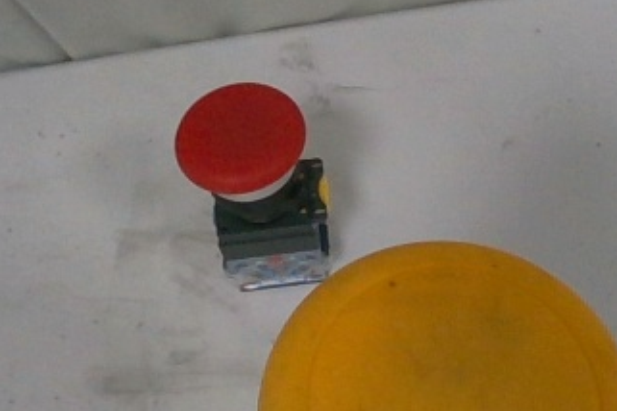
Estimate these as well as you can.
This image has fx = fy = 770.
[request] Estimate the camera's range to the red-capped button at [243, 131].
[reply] About 21.5 centimetres.
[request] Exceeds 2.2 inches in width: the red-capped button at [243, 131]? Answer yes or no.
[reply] no
